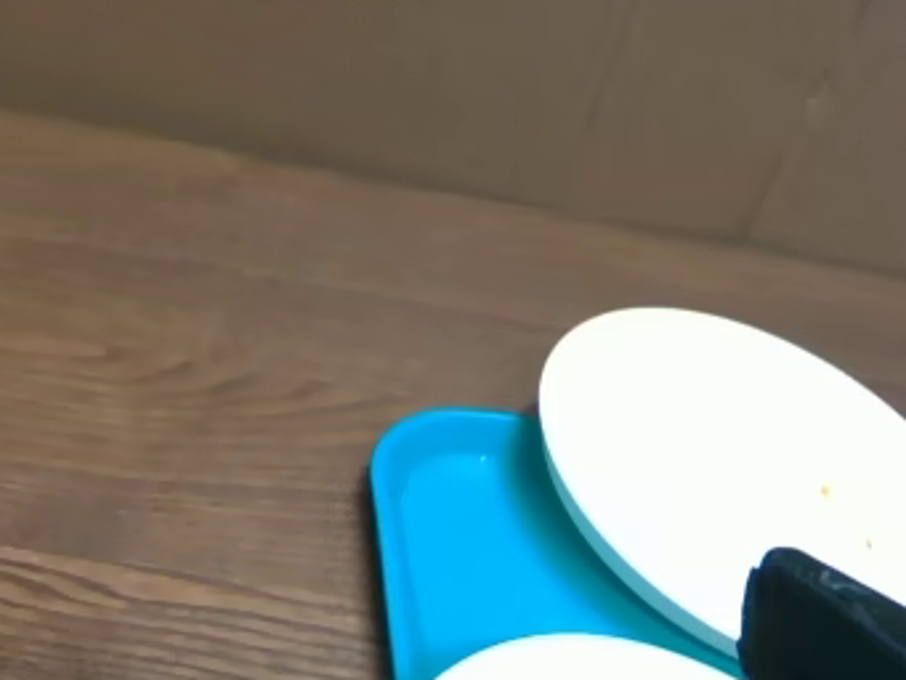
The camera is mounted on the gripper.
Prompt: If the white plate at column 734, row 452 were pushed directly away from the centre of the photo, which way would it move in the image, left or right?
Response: right

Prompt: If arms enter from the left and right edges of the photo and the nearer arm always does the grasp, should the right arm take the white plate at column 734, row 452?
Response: yes

